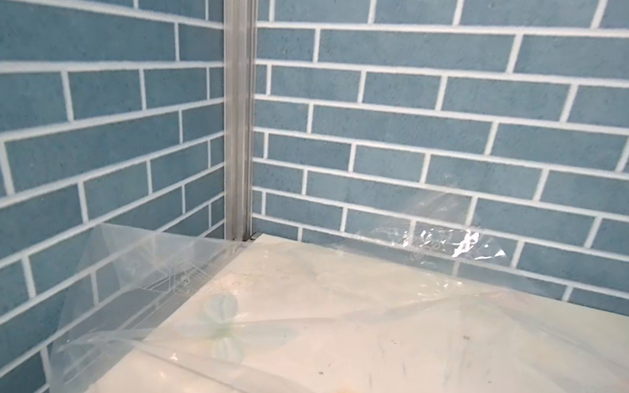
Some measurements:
Measured from the camera, pixel [4, 226] is 26.0 cm away.
The camera is separated from pixel [482, 96] by 46.0 cm.
Pixel [7, 350] lies at roughly 26.7 cm from the camera.
